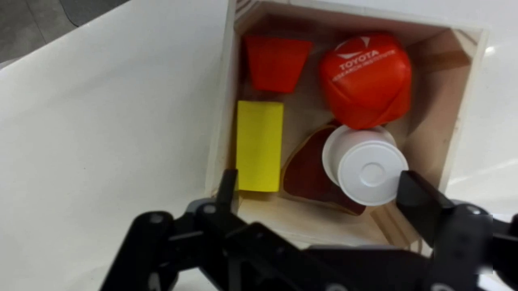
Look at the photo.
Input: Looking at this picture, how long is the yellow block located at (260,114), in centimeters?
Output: about 5.8 cm
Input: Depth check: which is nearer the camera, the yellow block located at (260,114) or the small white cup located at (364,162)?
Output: the small white cup
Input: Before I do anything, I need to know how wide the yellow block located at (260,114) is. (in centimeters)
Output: about 2.8 cm
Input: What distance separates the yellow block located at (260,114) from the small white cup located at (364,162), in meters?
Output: about 0.068 m
